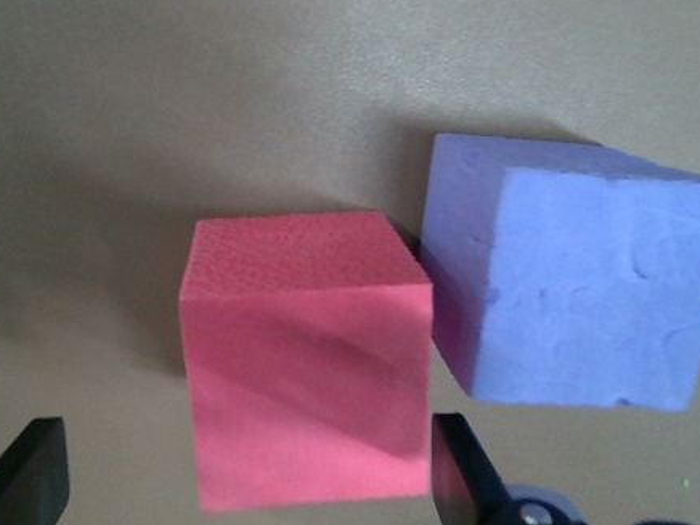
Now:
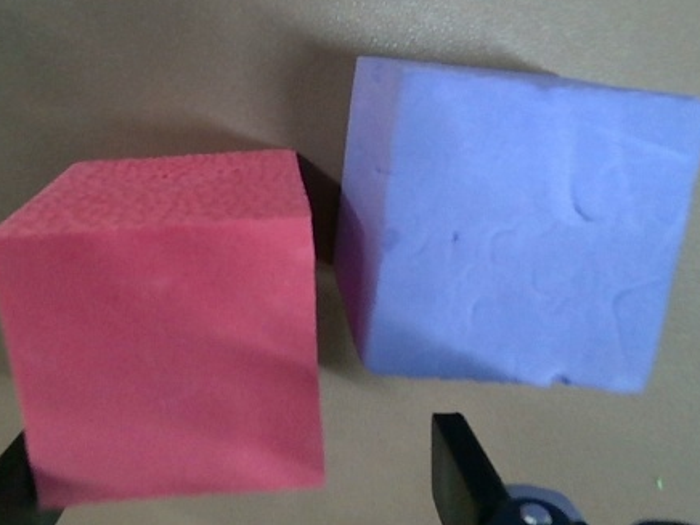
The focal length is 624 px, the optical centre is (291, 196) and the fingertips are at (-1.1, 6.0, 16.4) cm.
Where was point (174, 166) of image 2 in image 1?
[288, 227]
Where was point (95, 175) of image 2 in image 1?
[226, 235]
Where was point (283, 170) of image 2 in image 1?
[385, 235]
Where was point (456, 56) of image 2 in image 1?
[518, 131]
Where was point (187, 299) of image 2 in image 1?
[333, 346]
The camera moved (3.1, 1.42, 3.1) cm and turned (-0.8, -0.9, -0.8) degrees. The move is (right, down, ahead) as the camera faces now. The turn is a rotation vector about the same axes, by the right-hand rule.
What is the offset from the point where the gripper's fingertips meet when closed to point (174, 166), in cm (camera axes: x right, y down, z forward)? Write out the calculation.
In image 1: (288, 227)
Lens distortion: small
With the camera's turn undone = (288, 227) rotated by (0.8, 0.9, 0.8) degrees = (297, 218)
Disparity in x = 297 − 174 = 123 px
Pixels from centre = 297 − 291 = 6 px
Depth = (focal length × move right − pixels from centre × move ahead) / disparity = (624 × 3.1 − 6 × 3.1) / 123 = (1934.4 − 18.6) / 123 = 1915.8 / 123 = 15.6 cm
Right of the camera = (x − centre x) × depth / focal length = (174 − 291) × 15.6 / 624 = -2.9 cm
Down from the camera = (y − centre y) × depth / focal length = (166 − 196) × 15.6 / 624 = -0.8 cm
From the fingertips = (right, down, depth) − fingertips = (-2.9, -0.8, 15.6) − (-1.1, 6.0, 16.4) = (-1.8, -6.8, -0.8) cm
Between the fingers? no
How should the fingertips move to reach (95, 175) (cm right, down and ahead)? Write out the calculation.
In image 1: (226, 235)
Lens distortion: small
With the camera's turn undone = (226, 235) rotated by (0.8, 0.9, 0.8) degrees = (235, 225)
Disparity in x = 235 − 95 = 140 px
Pixels from centre = 235 − 291 = -56 px
Depth = (focal length × move right − pixels from centre × move ahead) / disparity = (624 × 3.1 − (-56) × 3.1) / 140 = (1934.4 − (-173.6)) / 140 = 2108 / 140 = 15.1 cm
Right of the camera = (x − centre x) × depth / focal length = (95 − 291) × 15.1 / 624 = -4.7 cm
Down from the camera = (y − centre y) × depth / focal length = (175 − 196) × 15.1 / 624 = -0.5 cm
From the fingertips = (right, down, depth) − fingertips = (-4.7, -0.5, 15.1) − (-1.1, 6.0, 16.4) = (-3.6, -6.5, -1.3) cm
Between the fingers? no
